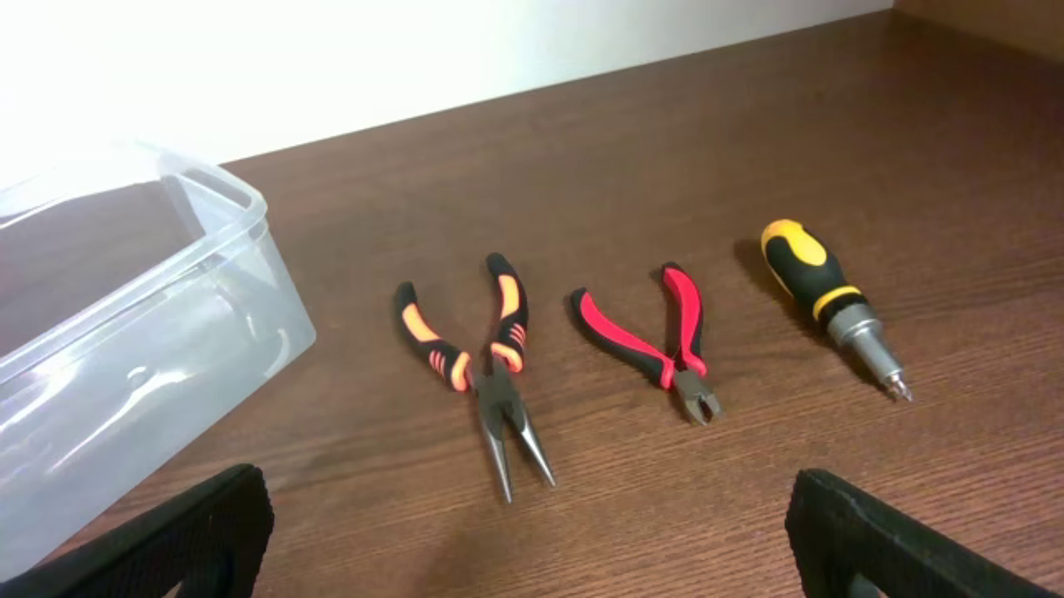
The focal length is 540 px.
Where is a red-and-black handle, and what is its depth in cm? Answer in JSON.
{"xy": [449, 359], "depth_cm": 28.4}
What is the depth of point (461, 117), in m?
0.56
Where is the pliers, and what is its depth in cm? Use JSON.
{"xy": [501, 404], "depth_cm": 26.5}
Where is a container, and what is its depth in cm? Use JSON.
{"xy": [153, 314], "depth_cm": 23.7}
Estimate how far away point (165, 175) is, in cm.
33.4
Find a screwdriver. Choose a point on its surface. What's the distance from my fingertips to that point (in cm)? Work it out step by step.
Where the fingertips would meet: at (526, 495), depth ≈ 9.5 cm
Screwdriver: at (803, 264), depth ≈ 28.6 cm
Ahead = object depth - fingertip depth = 28.6 - 9.5 = 19.1 cm
Right of the fingertips ≈ 14.7 cm
Down from the fingertips ≈ -5.2 cm
Straight-line distance = √(ahead² + right² + down²) = √(19.1² + 14.7² + (-5.2)²) = 24.7 cm
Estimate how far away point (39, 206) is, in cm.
33.3
